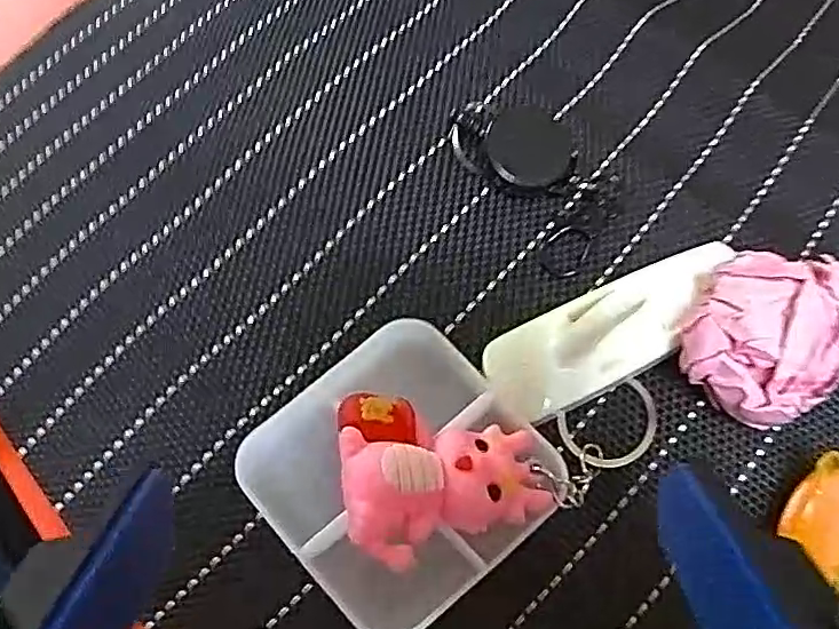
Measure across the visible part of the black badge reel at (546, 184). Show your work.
Physical size ≈ 4.7 cm
Endpoints: (486, 107), (591, 243)
Apparent size = √((591 - 486)² + (243 - 107)²) = 172 px
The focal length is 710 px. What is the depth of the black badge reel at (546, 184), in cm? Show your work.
Depth = focal length × physical size / apparent size = 710 × 4.7 / 172 = 19.4 cm
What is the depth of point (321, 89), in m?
0.210
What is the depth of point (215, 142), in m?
0.206
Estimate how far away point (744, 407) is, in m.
0.137
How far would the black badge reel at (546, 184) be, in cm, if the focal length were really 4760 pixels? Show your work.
Depth = focal length × physical size / apparent size = 4760 × 4.7 / 172 = 130.1 cm
